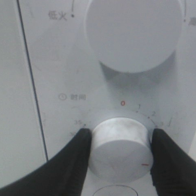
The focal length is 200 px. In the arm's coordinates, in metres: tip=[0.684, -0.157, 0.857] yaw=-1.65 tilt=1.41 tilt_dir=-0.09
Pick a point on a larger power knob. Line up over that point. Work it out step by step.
Larger power knob: pixel (132, 31)
Going straight down, the gripper lands at: (121, 143)
Offset right in the picture ≈ -0.001 m
Offset up in the picture ≈ -0.015 m (measured in the arm's xy plane; from this camera angle, the point appears above the landing spot)
Picture right, in the arm's axes = (cos(yaw), sin(yaw)) = (cos(-1.65), sin(-1.65)) = (-0.079, -0.997)
Picture up, in the arm's axes = (-sin(yaw), cos(yaw)) = (0.997, -0.079)
Move = offset right × picture right + offset up × picture up = -0.001 × (-0.079, -0.997) + (-0.015) × (0.997, -0.079) = (-0.015, 0.002) m
New position = tip + move = (0.684, -0.157) + (-0.015, 0.002) = (0.669, -0.155) m
Distance to move = √((-0.015)² + 0.002²) = 0.015 m
Lined up already (within 0.02 m)? 0.015 < 0.02, so yes
